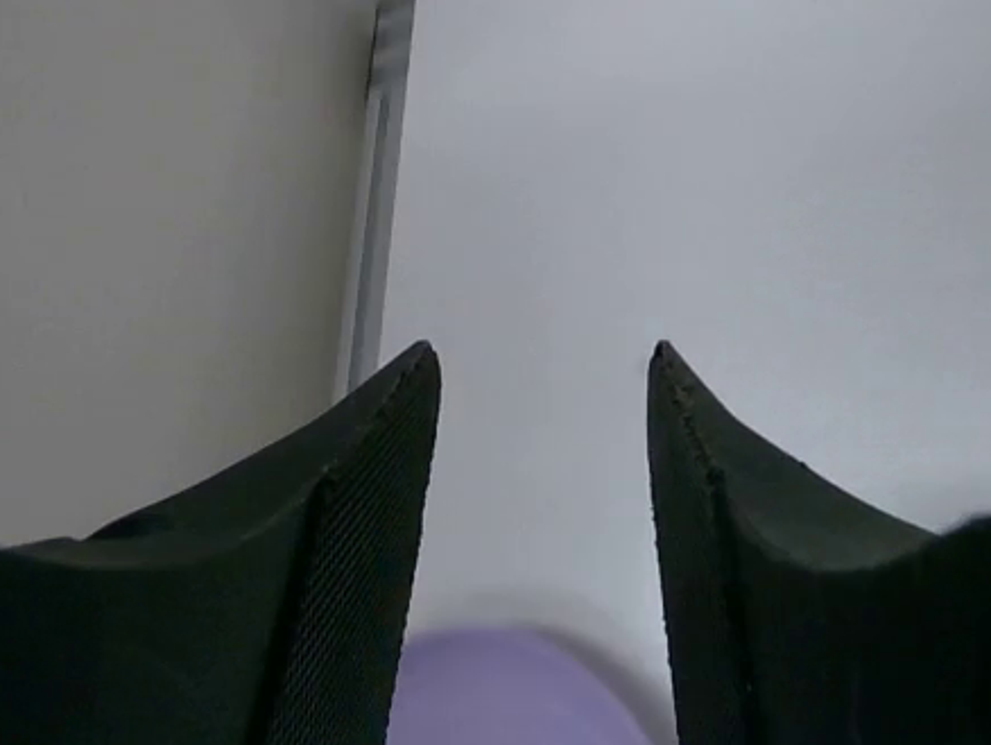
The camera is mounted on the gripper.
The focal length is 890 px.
Locate the lavender plate with one point.
[516, 707]

